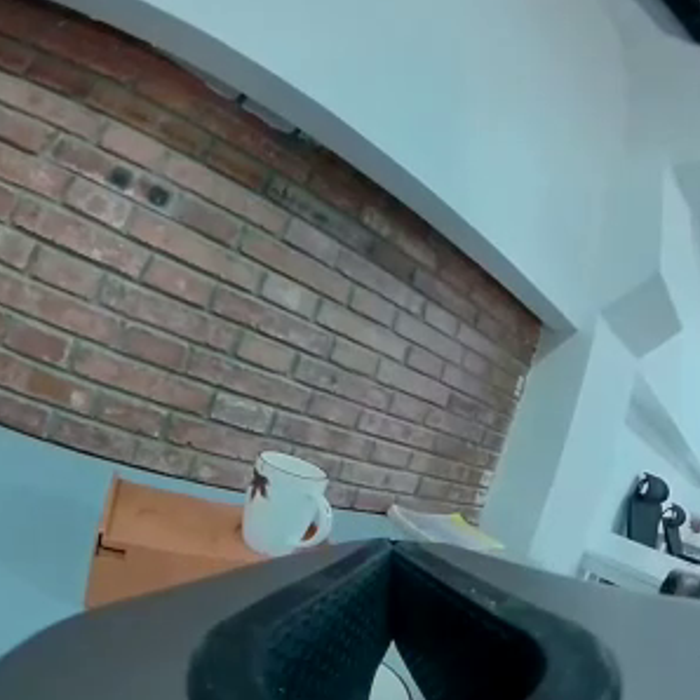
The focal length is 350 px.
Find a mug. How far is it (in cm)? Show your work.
Pixel: (285, 501)
Edges: (245, 503), (330, 503)
Size in the image = 330 − 245 = 85 px
Physical size ≈ 8.2 cm
Depth = focal length × physical size ÷ size in the image = 350 × 8.2 ÷ 85 = 33.8 cm
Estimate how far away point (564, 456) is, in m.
0.905
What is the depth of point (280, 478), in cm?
31.6
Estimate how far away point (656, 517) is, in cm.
181.0
